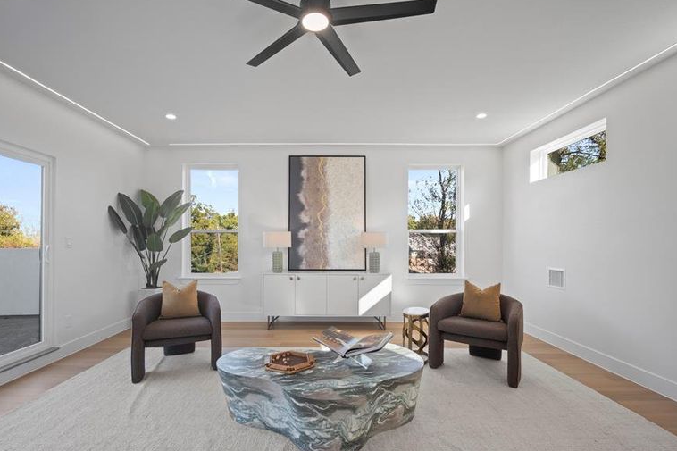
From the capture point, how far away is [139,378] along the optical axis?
285cm

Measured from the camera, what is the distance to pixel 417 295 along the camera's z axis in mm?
5232

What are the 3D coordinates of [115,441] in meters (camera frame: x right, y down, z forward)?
(-1.36, 1.31, 1.99)

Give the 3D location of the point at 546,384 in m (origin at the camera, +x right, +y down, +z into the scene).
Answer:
(1.76, 1.36, 2.96)

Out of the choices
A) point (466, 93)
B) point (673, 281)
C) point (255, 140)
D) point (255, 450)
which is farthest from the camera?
point (255, 140)

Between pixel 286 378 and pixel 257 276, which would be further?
pixel 257 276

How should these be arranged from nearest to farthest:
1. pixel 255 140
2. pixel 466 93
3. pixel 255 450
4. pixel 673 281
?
pixel 255 450
pixel 673 281
pixel 466 93
pixel 255 140

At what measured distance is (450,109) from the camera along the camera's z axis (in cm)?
392

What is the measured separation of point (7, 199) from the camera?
3075 mm

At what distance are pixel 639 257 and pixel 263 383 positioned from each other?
332 centimetres

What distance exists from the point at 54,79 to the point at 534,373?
16.8ft

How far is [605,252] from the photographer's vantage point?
347 cm

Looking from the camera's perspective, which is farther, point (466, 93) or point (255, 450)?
point (466, 93)

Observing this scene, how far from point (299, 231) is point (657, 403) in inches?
162

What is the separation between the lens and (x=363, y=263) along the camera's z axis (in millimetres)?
5201

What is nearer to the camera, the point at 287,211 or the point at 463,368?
the point at 463,368

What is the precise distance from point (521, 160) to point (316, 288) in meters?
3.34

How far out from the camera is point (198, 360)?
11.2 feet

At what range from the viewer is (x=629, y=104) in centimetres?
328

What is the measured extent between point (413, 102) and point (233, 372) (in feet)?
10.1

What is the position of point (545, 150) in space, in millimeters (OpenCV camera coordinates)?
(2622, -944, 4565)

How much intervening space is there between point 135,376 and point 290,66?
9.64ft

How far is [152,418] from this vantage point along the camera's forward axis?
2275 mm
